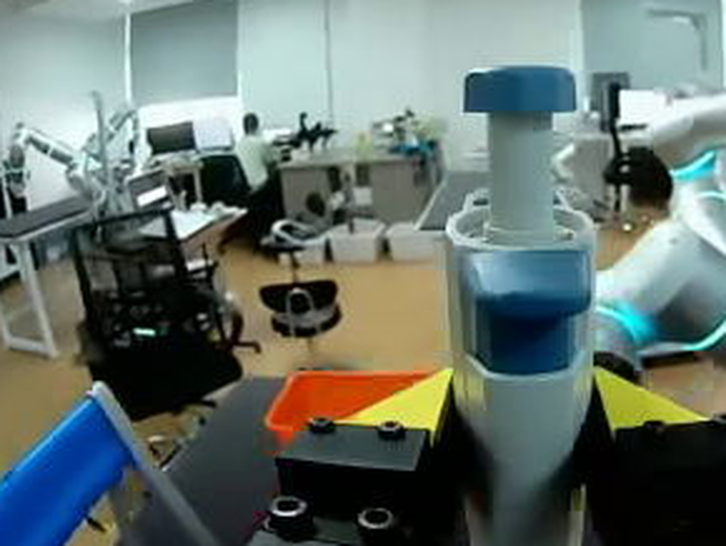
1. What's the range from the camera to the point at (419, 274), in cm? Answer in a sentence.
The z-distance from the camera to the point at (419, 274) is 369.2 cm.
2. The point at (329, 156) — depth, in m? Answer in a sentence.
From where the picture was taken, the point at (329, 156) is about 4.390 m away.
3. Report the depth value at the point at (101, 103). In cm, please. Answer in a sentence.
The camera is separated from the point at (101, 103) by 286.8 cm.
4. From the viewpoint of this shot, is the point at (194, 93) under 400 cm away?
no
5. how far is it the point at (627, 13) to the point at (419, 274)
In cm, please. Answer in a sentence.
The vector from the point at (627, 13) to the point at (419, 274) has a length of 354.7 cm.
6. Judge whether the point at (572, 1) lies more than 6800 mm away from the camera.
no
